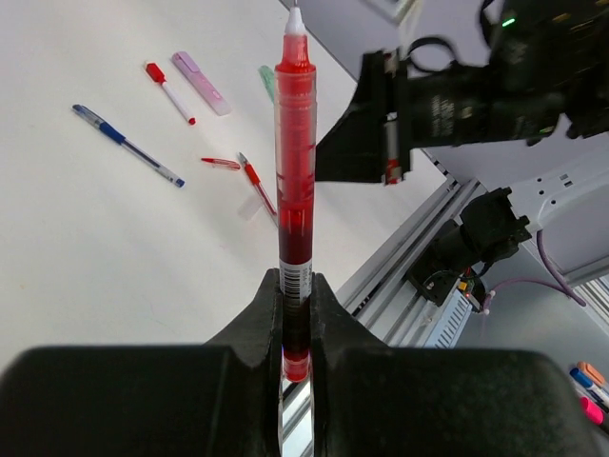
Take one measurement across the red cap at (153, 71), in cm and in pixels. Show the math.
Physical size: about 3.1 cm
Edges: (148, 64), (162, 82)
Size in the image = sqrt((162 - 148)^2 + (82 - 64)^2) = 23 px
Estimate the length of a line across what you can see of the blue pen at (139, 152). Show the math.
Physical size: about 15.0 cm
Edges: (73, 104), (183, 184)
Size in the image = sqrt((183 - 73)^2 + (184 - 104)^2) = 136 px
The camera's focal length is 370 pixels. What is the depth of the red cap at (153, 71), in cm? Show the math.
Distance from the camera = focal length * physical size / size in the image = 370 * 3.1 / 23 = 49.9 cm
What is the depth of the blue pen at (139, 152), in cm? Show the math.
Distance from the camera = focal length * physical size / size in the image = 370 * 15.0 / 136 = 40.8 cm
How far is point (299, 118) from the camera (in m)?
0.085
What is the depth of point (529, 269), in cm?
74.3
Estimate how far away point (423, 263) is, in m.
0.573
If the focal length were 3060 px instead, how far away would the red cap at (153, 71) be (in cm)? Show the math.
Distance from the camera = focal length * physical size / size in the image = 3060 * 3.1 / 23 = 412.4 cm
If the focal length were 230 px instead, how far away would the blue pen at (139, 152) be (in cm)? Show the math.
Distance from the camera = focal length * physical size / size in the image = 230 * 15.0 / 136 = 25.4 cm
